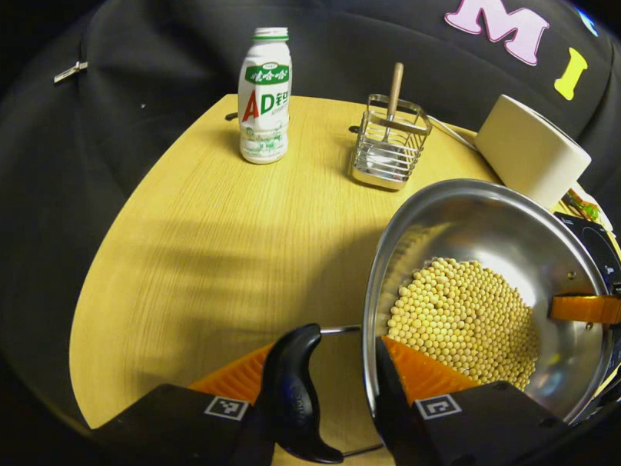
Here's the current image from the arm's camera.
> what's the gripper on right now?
It's at the black handle on the side of the metal pan, with the orange fingers on either side of the handle.
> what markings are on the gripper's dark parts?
They carry square black-and-white fiducial-style tags.
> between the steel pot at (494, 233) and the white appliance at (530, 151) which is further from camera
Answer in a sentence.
It would be the white appliance.
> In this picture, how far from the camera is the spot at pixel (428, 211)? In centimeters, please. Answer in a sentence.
It's 17.5 centimetres away.
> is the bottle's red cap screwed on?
The cap isn't red, it's white and green, and it's on the bottle.
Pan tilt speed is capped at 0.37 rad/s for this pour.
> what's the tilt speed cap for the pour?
0.37 rad/s
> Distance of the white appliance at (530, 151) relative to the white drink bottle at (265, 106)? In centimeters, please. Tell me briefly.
Around 41.8 centimetres, point to point.
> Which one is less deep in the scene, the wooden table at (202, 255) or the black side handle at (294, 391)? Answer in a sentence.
That's the black side handle.
